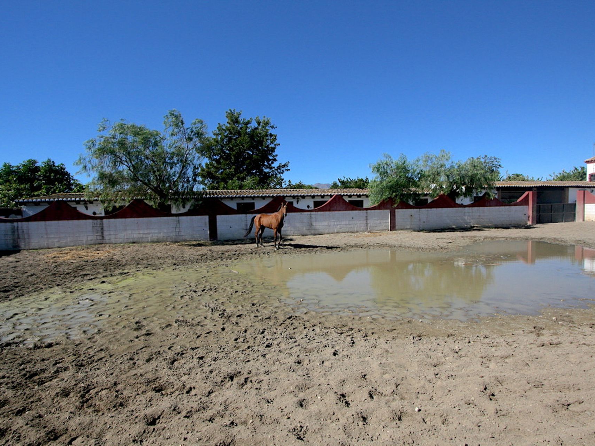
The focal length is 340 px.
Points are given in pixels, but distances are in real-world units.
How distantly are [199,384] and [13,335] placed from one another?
3720mm

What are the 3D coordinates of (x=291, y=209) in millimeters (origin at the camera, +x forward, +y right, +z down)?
(19200, -328, -751)

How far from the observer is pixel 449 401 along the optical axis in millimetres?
3125

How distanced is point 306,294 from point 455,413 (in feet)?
14.8

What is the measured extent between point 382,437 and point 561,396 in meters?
1.79

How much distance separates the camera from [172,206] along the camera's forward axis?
1805cm

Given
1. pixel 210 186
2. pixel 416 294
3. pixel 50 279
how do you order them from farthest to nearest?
pixel 210 186 → pixel 50 279 → pixel 416 294

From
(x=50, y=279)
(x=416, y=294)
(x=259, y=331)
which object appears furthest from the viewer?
(x=50, y=279)

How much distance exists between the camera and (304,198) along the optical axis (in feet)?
79.0

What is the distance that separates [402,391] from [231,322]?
10.0 ft

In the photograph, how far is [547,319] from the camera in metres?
5.42

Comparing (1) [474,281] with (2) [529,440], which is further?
(1) [474,281]

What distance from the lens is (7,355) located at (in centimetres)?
443

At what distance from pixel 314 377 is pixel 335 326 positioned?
5.50 feet

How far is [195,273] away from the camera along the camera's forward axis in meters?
9.69

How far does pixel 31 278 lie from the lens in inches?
365

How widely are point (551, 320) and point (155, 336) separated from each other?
6047mm

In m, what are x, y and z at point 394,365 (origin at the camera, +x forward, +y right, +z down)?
(3.88, 1.09, 1.61)

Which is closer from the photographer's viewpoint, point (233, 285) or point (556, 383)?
point (556, 383)

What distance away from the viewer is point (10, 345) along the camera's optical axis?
188 inches

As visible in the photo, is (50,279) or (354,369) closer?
(354,369)

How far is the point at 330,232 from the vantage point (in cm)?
1998

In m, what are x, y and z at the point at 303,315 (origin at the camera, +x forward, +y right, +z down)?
(5.86, 0.10, 1.59)
